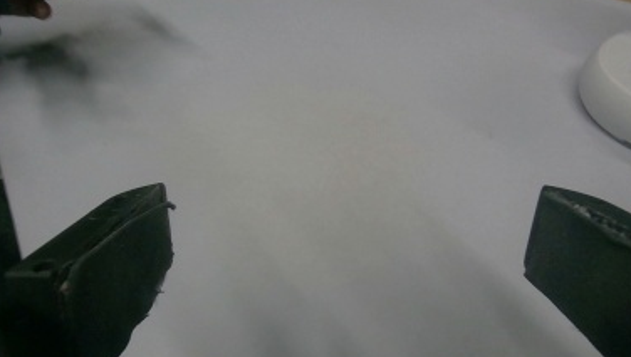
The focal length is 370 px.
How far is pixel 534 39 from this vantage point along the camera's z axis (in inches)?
11.93

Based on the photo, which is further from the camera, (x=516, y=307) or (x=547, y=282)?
(x=516, y=307)

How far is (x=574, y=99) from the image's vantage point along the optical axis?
0.249 m

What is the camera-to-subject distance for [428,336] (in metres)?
0.151

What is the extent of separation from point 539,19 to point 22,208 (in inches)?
16.57

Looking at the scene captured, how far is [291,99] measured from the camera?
266mm

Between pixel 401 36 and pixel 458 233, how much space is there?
20.5 cm

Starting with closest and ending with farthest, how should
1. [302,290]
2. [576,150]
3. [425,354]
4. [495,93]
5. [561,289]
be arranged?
1. [561,289]
2. [425,354]
3. [302,290]
4. [576,150]
5. [495,93]

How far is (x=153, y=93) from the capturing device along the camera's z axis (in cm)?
28.3

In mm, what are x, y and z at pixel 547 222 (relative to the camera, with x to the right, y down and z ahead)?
(52, 10, 82)

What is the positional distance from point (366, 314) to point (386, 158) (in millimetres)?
97

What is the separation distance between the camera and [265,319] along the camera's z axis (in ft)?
0.524

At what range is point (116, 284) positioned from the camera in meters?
0.065

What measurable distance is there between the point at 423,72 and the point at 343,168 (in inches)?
4.66

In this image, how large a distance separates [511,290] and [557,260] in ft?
0.312

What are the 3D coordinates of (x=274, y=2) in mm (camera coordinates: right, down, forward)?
(-43, -186, 381)

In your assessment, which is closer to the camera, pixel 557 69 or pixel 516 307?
pixel 516 307

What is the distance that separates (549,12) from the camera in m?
0.334

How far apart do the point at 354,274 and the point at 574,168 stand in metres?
0.142

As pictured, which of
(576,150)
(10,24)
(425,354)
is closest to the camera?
(425,354)

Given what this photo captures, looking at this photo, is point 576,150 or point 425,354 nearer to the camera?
point 425,354

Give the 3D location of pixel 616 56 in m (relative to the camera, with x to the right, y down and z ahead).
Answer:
(0.188, -0.076, 0.229)

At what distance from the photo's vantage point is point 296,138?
0.781ft
